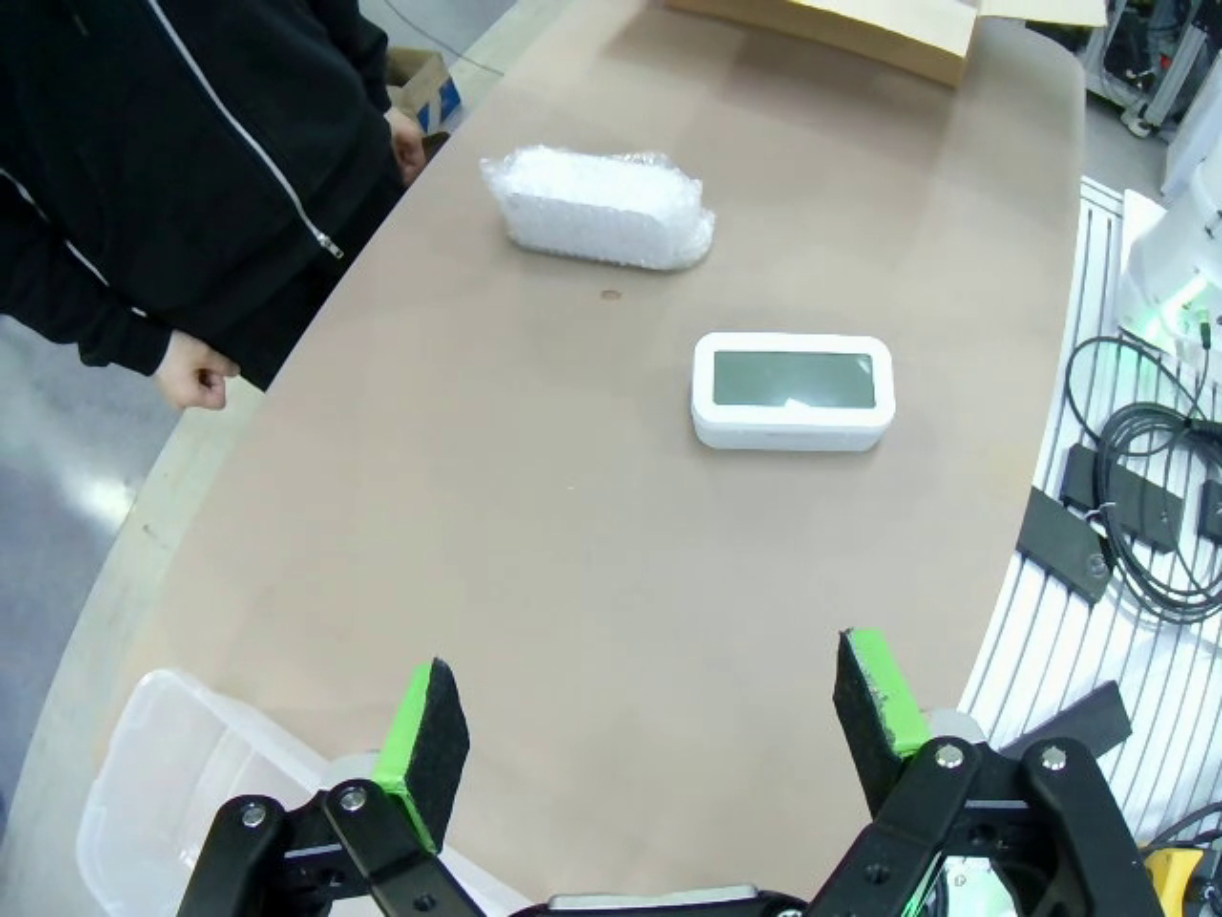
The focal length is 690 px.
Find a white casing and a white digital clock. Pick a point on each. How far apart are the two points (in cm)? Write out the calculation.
White casing: at (795, 428), depth ≈ 44.0 cm
White digital clock: at (808, 392), depth ≈ 44.2 cm
Gap in the image plane ≈ 2.6 cm
Depth gap = 44.2 − 44.0 = 0.2 cm
Total distance = √(gap in the image plane² + depth gap²) = √(2.6² + 0.2²) = 2.6 cm
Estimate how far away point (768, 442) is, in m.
0.46
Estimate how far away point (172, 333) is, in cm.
60.9
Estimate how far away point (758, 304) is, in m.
0.52
